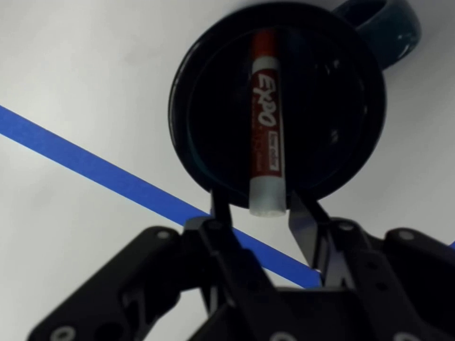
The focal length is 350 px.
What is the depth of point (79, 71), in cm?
24.8
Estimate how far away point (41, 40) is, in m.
0.239
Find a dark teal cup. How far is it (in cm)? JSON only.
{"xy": [375, 99], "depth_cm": 16.3}
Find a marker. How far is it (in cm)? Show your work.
Position in the image: (267, 118)
Edges: (251, 122), (282, 122)
Span in the image = 282 - 251 = 31 px
Physical span ~ 1.5 cm
Distance from the camera = focal length * physical span / span in the image = 350 * 1.5 / 31 = 16.9 cm
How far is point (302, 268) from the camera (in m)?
0.327
